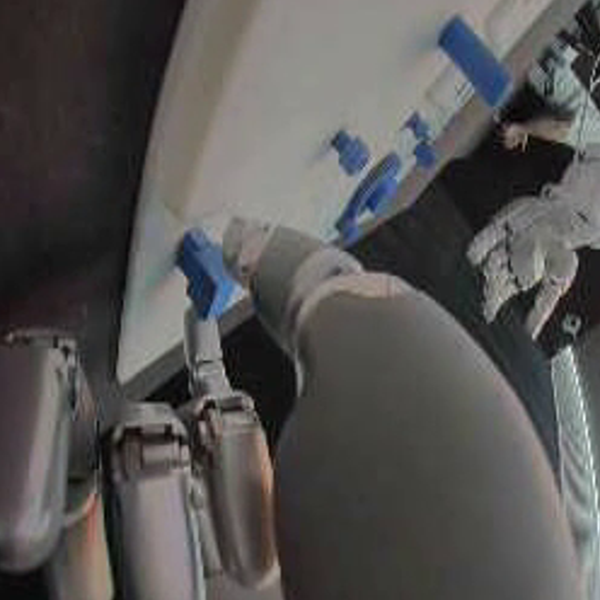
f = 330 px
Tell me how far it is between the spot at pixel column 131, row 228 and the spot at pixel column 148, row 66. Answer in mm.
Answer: about 48 millimeters
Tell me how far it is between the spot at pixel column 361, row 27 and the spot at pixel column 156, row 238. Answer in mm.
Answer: about 88 millimeters
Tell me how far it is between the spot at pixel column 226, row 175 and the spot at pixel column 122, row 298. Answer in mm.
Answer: about 70 millimeters
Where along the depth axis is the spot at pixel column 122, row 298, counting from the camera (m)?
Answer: about 0.130 meters
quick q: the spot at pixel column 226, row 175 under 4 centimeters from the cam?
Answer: no
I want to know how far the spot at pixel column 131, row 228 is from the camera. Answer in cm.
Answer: about 10.5 centimeters
